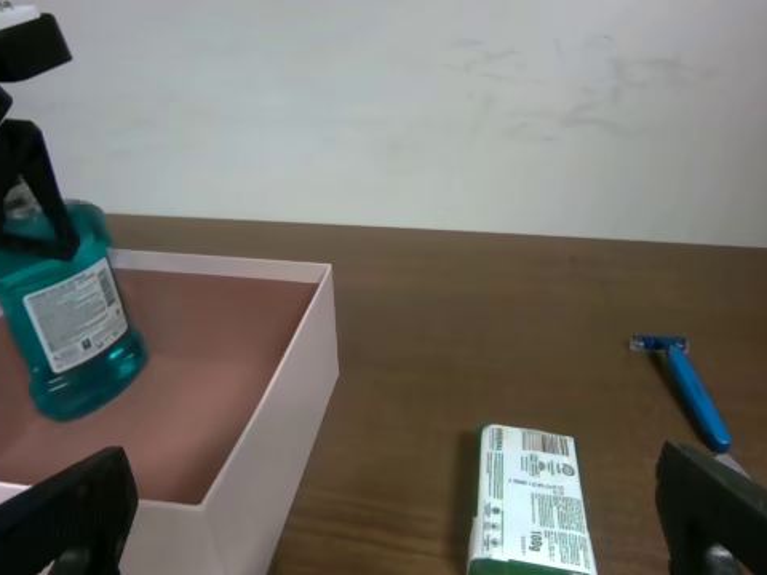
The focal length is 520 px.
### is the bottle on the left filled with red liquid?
no, the liquid in it looks teal, not red.

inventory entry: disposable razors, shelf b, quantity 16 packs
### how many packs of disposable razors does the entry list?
the entry lists 16 packs of disposable razors.

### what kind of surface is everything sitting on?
a brown wooden tabletop

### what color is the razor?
the razor is blue.

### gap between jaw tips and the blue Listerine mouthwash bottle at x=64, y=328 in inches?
11.5

